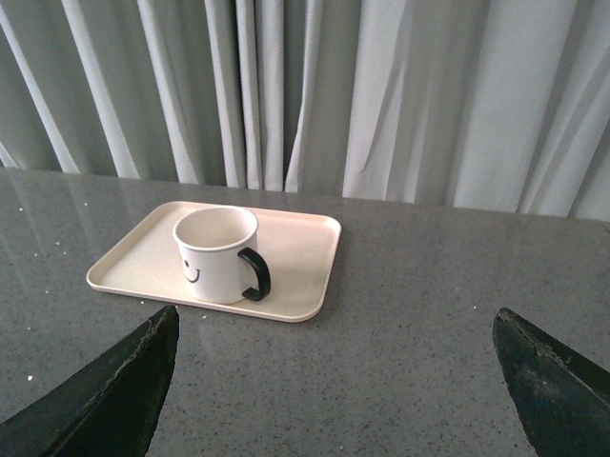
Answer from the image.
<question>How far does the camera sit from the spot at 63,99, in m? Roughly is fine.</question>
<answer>Maybe 0.71 metres.</answer>
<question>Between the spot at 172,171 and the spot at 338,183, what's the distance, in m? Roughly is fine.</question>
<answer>The distance is about 0.33 metres.</answer>
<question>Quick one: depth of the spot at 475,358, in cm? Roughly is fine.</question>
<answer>38 centimetres from the camera.</answer>
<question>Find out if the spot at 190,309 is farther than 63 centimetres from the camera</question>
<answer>No.</answer>
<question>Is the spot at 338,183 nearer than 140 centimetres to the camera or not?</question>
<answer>Yes.</answer>
